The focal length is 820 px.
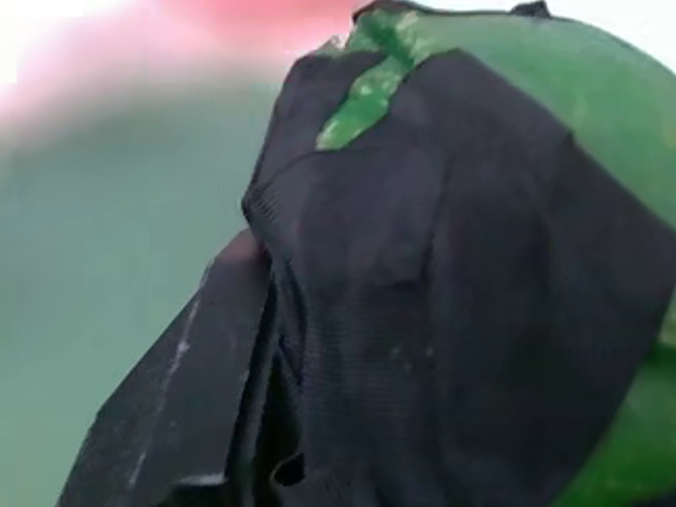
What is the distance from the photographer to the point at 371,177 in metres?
0.066

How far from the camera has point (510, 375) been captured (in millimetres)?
58

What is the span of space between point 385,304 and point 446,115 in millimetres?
16

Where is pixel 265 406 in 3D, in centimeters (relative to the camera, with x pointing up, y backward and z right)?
(-1.2, -6.7, -0.6)

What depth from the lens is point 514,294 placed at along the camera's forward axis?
59 mm

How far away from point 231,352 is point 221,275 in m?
0.011

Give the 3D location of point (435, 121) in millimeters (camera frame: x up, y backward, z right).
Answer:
(11, -66, 8)

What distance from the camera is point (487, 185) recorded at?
6.1cm

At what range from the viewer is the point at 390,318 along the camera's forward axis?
6.1 cm

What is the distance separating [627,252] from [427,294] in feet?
0.049

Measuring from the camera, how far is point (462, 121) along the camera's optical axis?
0.212 feet

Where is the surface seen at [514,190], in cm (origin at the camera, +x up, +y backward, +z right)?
(0.5, -6.0, 1.3)

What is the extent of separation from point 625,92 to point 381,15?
0.025 metres

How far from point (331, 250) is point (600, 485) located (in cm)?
2.6

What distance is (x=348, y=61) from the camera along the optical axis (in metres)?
0.078

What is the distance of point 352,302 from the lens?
0.062 m

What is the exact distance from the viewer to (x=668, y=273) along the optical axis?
0.192ft
